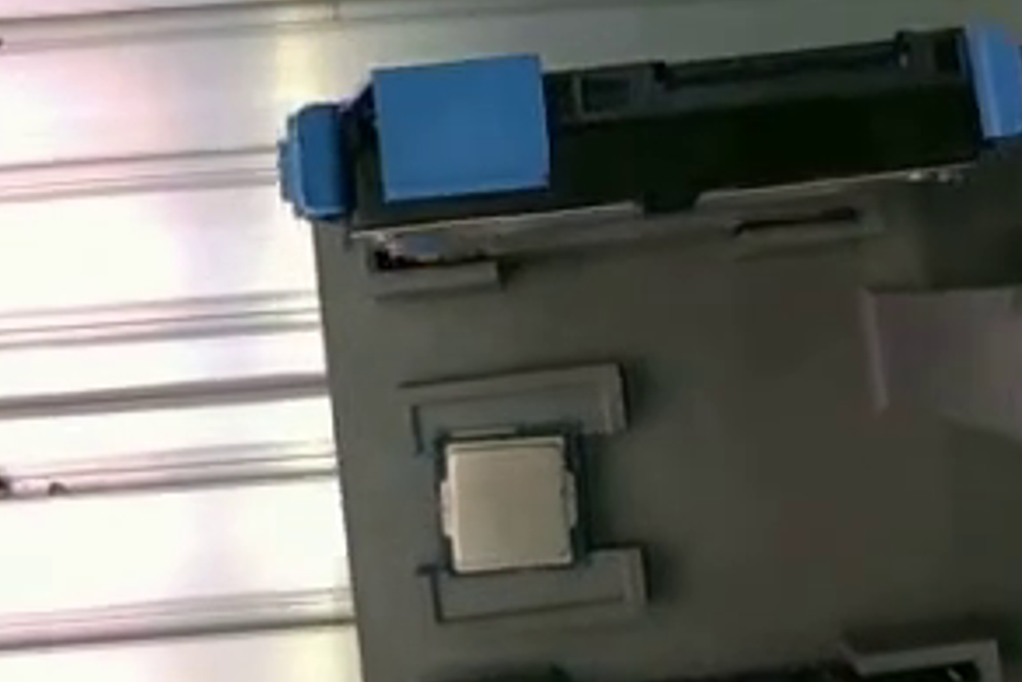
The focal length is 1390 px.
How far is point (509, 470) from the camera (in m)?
0.349
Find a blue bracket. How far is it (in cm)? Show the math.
Pixel: (995, 61)
Edge pixels: (988, 26), (1011, 139)
Size in the image = √((1011 - 988)² + (139 - 26)²) = 115 px
True size ≈ 1.8 cm
Distance from the camera = focal length × true size / size in the image = 1390 × 1.8 / 115 = 21.8 cm
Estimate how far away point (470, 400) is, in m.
0.355
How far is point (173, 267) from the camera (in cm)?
37.0
